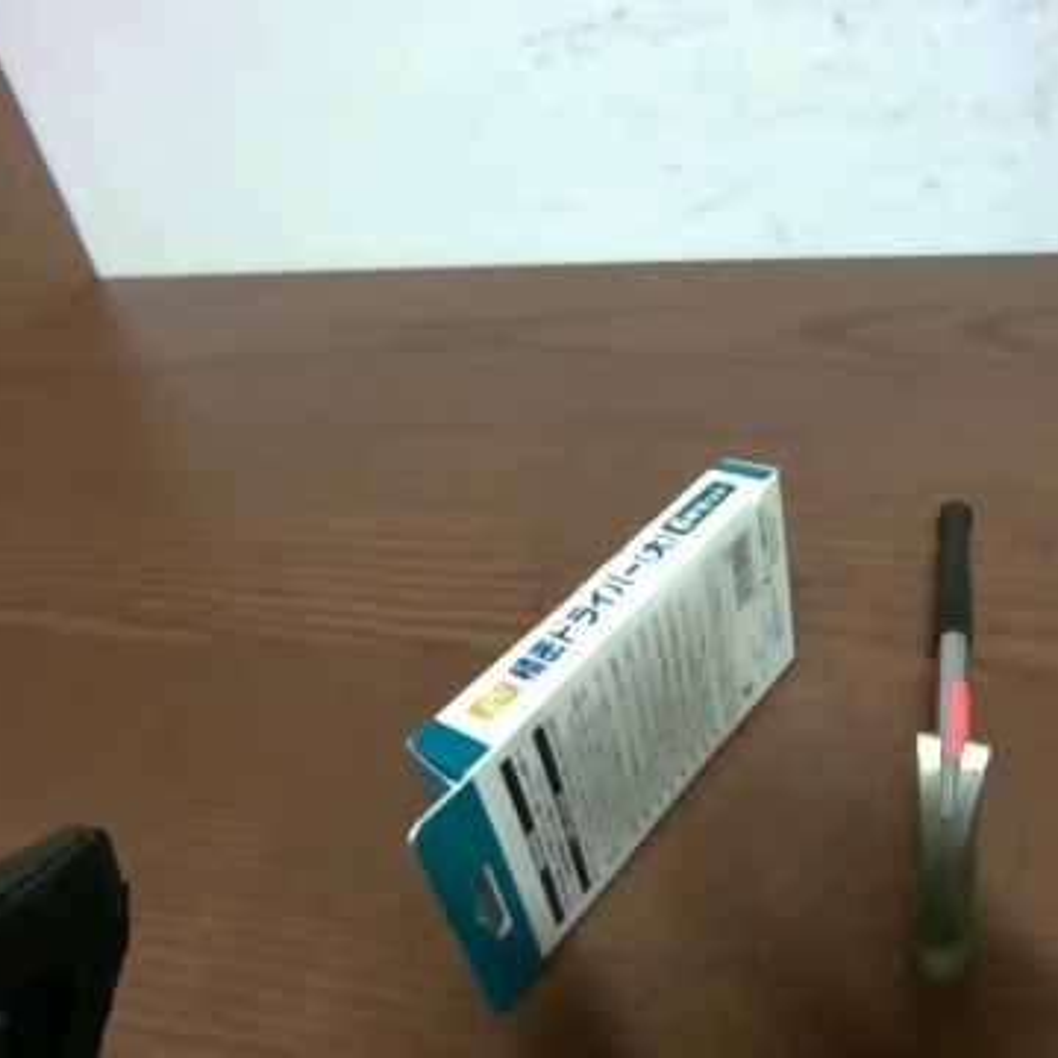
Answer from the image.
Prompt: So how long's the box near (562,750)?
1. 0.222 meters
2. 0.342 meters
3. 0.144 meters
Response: 3

